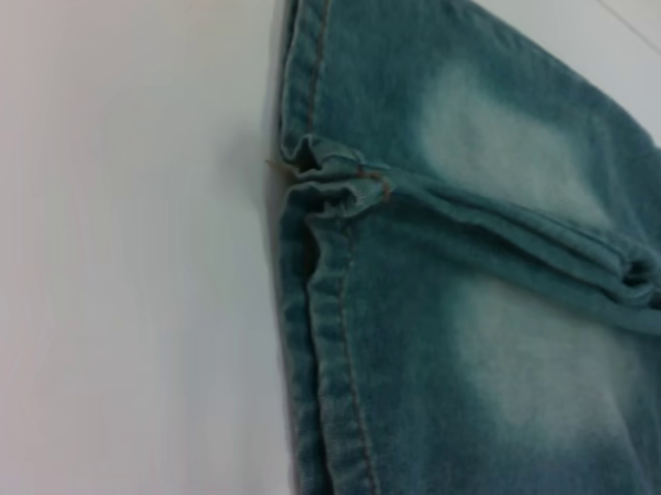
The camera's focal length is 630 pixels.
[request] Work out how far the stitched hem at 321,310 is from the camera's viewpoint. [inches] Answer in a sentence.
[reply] Along the camera's viewing axis, the stitched hem at 321,310 is 9.1 in out.
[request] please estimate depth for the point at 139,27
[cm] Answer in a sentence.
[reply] The camera sees the point at 139,27 at a depth of 21.6 cm.
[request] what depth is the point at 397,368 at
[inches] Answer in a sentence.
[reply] Looking through the camera, the point at 397,368 is about 9.8 in away.
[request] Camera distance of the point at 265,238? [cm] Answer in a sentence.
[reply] The point at 265,238 has a depth from the camera of 22.8 cm.
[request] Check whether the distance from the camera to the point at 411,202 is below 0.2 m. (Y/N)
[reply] N.
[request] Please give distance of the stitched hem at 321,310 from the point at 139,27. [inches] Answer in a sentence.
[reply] The distance of the stitched hem at 321,310 from the point at 139,27 is about 4.6 in.
